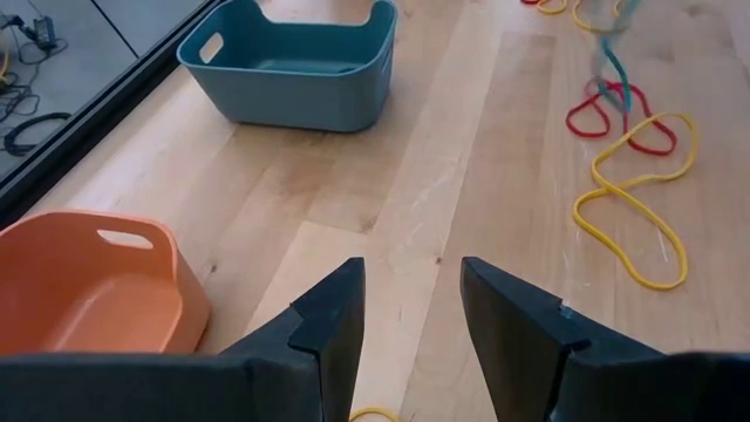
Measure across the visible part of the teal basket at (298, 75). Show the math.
Real size ≈ 14.5 cm
Opposite edges: (185, 66), (391, 66)
Apparent size = 391 - 185 = 206 px
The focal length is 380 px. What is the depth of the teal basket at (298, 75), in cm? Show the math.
Depth = focal length × real size / apparent size = 380 × 14.5 / 206 = 26.7 cm
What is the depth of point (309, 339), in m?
0.062
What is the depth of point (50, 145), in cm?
29.5
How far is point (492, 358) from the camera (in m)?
0.085
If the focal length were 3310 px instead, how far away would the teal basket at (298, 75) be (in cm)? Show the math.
Depth = focal length × real size / apparent size = 3310 × 14.5 / 206 = 233.0 cm
